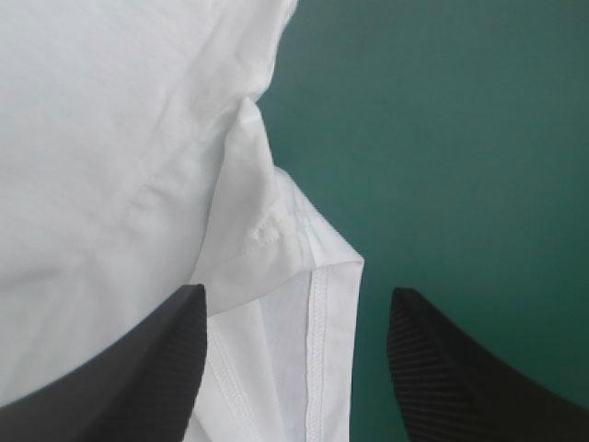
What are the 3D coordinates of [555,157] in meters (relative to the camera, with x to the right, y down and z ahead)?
(0.129, -0.020, 0.226)

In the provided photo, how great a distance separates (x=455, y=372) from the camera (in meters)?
0.08

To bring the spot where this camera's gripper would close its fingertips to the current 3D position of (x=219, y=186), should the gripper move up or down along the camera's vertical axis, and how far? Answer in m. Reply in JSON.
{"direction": "up", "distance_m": 0.037}

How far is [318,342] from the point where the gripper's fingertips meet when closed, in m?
0.10

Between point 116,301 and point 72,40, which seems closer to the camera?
point 72,40

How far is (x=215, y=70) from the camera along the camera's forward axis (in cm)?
17.0

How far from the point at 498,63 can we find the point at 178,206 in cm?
15.2

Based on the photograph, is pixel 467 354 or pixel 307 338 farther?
pixel 307 338

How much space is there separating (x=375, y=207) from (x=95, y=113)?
0.395 feet

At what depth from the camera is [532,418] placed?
0.07 metres

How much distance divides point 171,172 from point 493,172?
5.86 inches

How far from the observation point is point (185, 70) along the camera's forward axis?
0.548ft

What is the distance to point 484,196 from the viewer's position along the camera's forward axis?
220mm

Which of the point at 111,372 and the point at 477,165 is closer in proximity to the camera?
the point at 111,372

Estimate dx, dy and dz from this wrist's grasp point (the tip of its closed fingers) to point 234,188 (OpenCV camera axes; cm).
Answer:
(-2.5, -3.7, 6.0)

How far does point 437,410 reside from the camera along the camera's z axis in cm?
8.8

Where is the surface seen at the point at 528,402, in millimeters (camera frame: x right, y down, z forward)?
(36, 31, 71)

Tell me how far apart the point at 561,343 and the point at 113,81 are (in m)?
0.27

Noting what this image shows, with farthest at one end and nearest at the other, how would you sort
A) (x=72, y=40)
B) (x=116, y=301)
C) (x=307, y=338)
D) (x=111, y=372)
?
(x=307, y=338) > (x=116, y=301) > (x=72, y=40) > (x=111, y=372)

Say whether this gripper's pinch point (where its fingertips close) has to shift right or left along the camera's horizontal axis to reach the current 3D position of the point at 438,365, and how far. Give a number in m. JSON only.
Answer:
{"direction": "right", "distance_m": 0.026}

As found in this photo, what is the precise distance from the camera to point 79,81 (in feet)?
0.52

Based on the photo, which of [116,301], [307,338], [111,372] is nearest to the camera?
[111,372]

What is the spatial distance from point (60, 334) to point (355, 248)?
0.13 metres

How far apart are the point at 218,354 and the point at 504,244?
15.0cm

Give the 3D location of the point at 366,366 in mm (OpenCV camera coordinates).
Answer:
(36, 83, 227)

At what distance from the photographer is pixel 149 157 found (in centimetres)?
17.1

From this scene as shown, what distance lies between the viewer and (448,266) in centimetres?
22.6
